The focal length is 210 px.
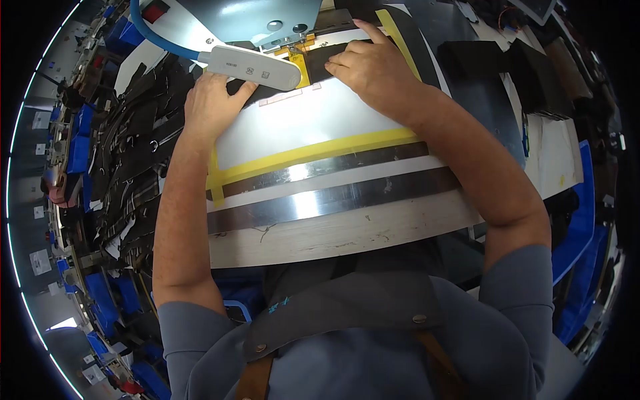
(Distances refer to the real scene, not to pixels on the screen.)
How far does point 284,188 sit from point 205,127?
0.463 ft

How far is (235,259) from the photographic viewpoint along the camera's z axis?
1.062 feet

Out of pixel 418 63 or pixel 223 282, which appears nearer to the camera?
pixel 418 63

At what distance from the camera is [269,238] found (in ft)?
1.02

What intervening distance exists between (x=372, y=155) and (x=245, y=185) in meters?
0.19

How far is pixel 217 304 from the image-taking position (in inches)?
9.65

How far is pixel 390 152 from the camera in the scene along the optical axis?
265mm

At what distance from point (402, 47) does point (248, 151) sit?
301 mm

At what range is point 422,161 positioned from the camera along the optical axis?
257mm

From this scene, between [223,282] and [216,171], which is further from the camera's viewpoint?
[223,282]

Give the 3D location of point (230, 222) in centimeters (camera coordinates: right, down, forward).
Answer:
(-16.6, 3.6, 35.8)

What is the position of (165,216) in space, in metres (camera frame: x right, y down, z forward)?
(-0.192, 0.017, 0.202)

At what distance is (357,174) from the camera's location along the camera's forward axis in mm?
276

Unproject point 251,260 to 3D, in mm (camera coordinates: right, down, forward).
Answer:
(-113, 94, 319)

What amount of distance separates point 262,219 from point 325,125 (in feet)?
0.63

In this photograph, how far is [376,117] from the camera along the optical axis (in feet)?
0.86

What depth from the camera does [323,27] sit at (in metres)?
0.24

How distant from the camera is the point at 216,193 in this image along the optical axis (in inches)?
12.00

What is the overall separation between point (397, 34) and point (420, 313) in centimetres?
39.4

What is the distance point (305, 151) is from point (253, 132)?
0.288 ft
